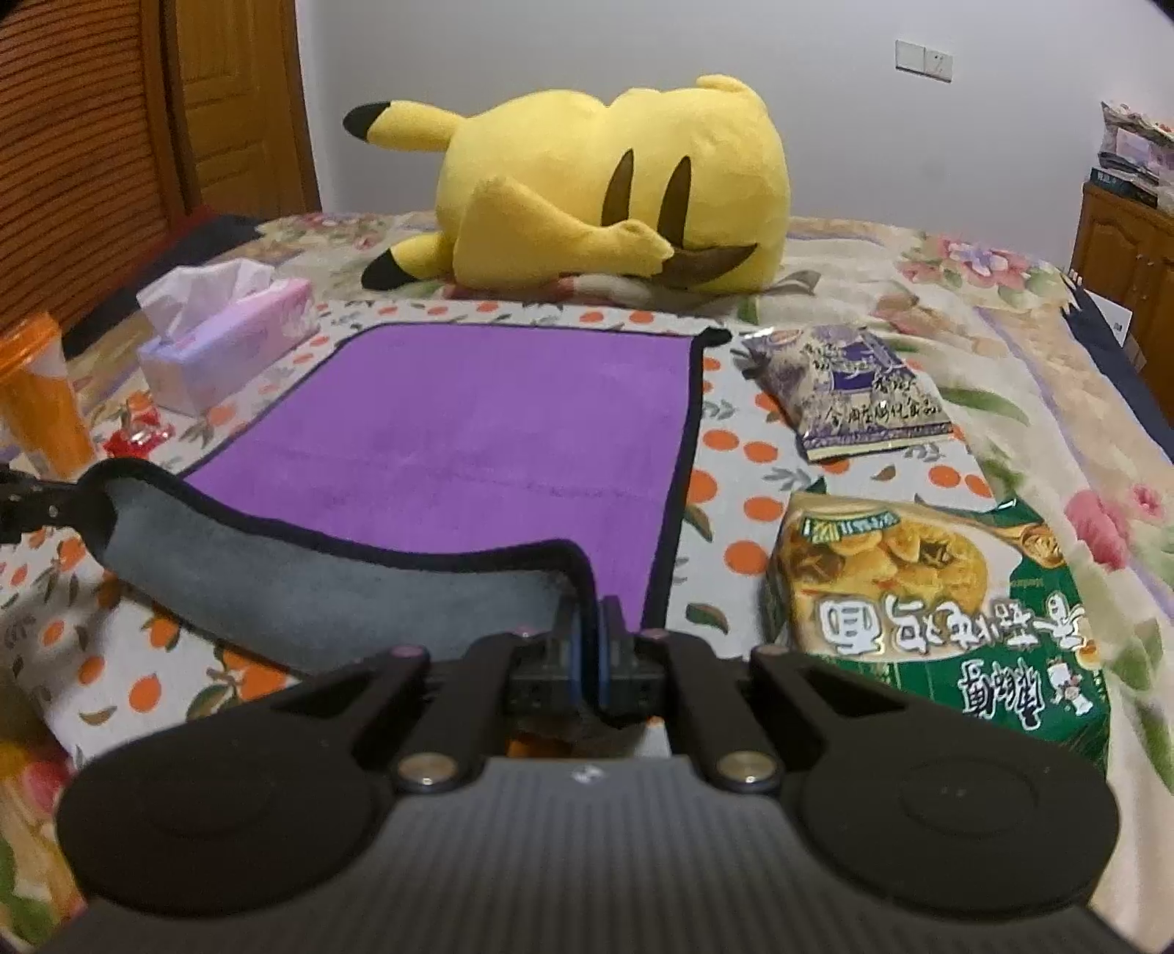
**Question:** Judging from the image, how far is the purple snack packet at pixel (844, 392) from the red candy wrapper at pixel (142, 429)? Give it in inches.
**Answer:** 20.4in

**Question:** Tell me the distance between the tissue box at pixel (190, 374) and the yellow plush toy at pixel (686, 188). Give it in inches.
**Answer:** 18.1in

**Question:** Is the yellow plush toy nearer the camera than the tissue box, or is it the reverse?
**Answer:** The tissue box

